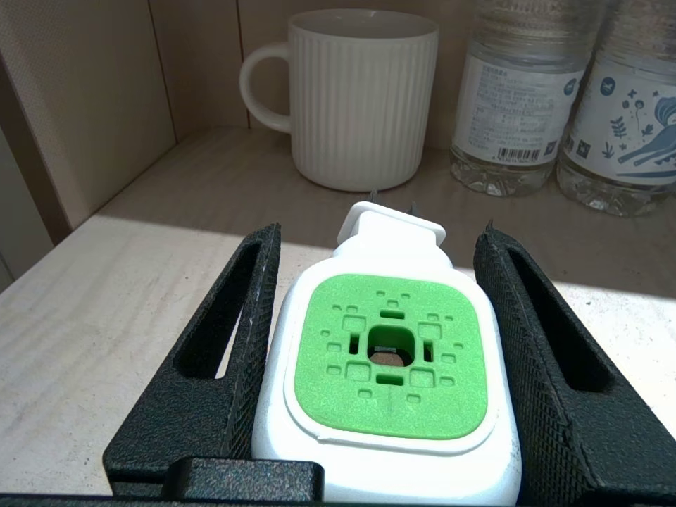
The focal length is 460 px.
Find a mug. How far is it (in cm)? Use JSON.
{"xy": [357, 51], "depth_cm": 26.1}
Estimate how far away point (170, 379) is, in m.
0.08
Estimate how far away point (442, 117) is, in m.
0.36
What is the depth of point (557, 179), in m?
0.32
